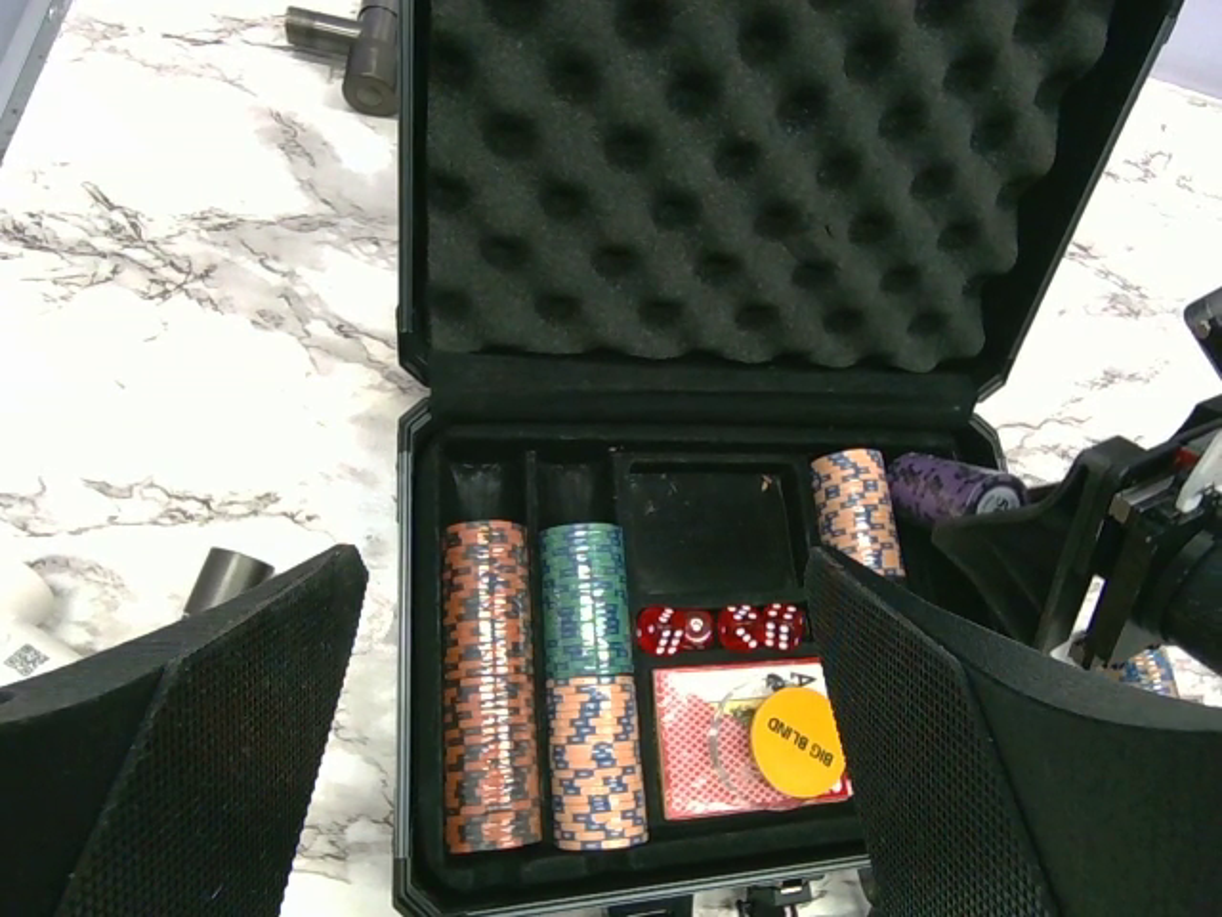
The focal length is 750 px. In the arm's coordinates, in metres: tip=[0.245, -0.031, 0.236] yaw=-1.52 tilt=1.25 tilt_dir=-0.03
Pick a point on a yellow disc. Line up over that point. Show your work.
Yellow disc: pixel (795, 740)
Where the gripper would land: (494, 661)
Offset right in the image ~ 0.138 m
Offset up in the image ~ -0.031 m
Image right, in the arm's axes = (cos(yaw), sin(yaw)) = (cos(-1.52), sin(-1.52)) = (0.051, -0.999)
Image up, in the arm's axes = (-sin(yaw), cos(yaw)) = (0.999, 0.051)
Move = offset right * image right + offset up * image up = 0.138 * (0.051, -0.999) + (-0.031) * (0.999, 0.051) = (-0.024, -0.139) m
Goal = tip + move = (0.245, -0.031) + (-0.024, -0.139) = (0.221, -0.170) m
Distance to move = sqrt((-0.024)**2 + (-0.139)**2) = 0.141 m
Lined up already (within 0.02 m)? 0.141 >= 0.02, so no
